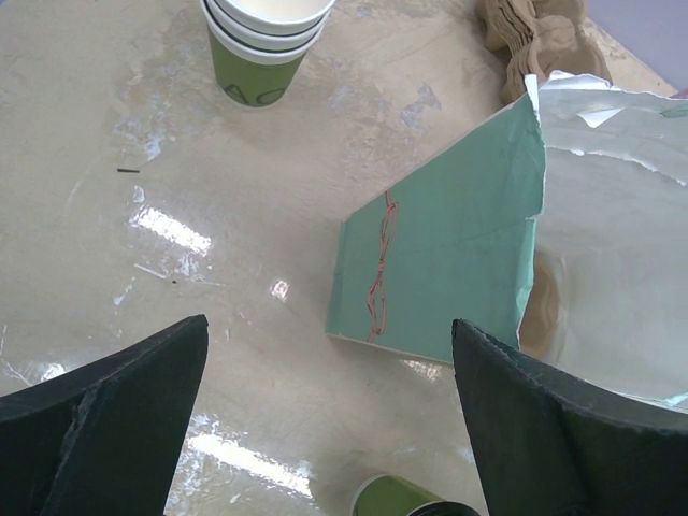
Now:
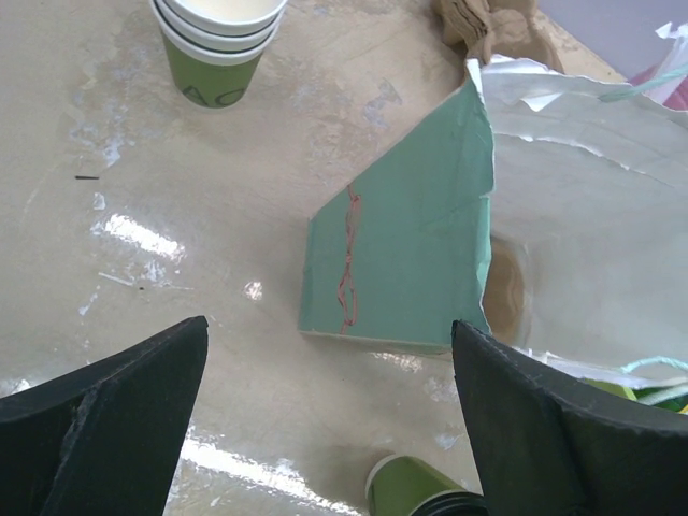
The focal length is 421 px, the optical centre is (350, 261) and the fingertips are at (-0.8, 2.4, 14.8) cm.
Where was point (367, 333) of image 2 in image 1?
[394, 345]
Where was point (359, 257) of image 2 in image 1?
[392, 266]
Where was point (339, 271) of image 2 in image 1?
[370, 278]
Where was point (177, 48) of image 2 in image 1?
[223, 46]
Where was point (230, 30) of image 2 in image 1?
[275, 29]
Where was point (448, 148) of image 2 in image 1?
[496, 165]
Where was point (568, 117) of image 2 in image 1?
[624, 132]
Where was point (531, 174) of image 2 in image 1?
[578, 186]
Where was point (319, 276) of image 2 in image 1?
[350, 281]
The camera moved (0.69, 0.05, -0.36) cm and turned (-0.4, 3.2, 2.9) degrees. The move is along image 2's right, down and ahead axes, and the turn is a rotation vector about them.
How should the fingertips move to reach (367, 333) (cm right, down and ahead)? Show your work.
Match in image 1: (394, 345)
Lens distortion: small
Corrected for the turn = (394, 345) rotated by (0.4, -3.2, -2.9) degrees = (374, 340)
Disparity in x = 374 - 367 = 7 px, too small to triangulate
Depth: about 23.3 cm
Right of the camera = (x - centre x) * depth / focal length = (367 - 350) * 23.3 / 421 = 0.9 cm
Down from the camera = (y - centre y) * depth / focal length = (333 - 261) * 23.3 / 421 = 4.0 cm
From the fingertips = (right, down, depth) - fingertips = (0.9, 4.0, 23.3) - (-0.8, 2.4, 14.8) = (1.7, 1.6, 8.5) cm
Between the fingers? no
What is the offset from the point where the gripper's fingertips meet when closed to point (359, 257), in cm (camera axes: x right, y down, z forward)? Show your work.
Match in image 1: (392, 266)
Lens distortion: small
Corrected for the turn = (392, 266) rotated by (0.4, -3.2, -2.9) degrees = (368, 262)
Disparity in x = 368 - 359 = 9 px, too small to triangulate
Depth: about 25.8 cm
Right of the camera = (x - centre x) * depth / focal length = (359 - 350) * 25.8 / 421 = 0.6 cm
Down from the camera = (y - centre y) * depth / focal length = (257 - 261) * 25.8 / 421 = -0.2 cm
From the fingertips = (right, down, depth) - fingertips = (0.6, -0.2, 25.8) - (-0.8, 2.4, 14.8) = (1.4, -2.6, 11.0) cm
Between the fingers? no
